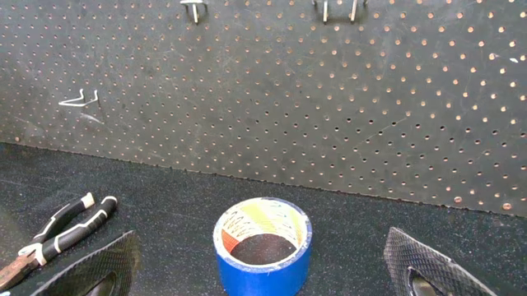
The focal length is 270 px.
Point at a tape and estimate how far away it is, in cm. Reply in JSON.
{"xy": [262, 215], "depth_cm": 28.5}
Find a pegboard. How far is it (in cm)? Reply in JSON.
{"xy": [370, 107], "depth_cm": 31.1}
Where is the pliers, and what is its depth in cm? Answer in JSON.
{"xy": [50, 242], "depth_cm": 28.6}
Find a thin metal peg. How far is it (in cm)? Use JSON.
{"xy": [67, 103], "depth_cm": 43.4}
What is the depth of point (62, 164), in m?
0.446
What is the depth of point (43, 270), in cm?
27.4
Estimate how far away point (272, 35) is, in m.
0.307
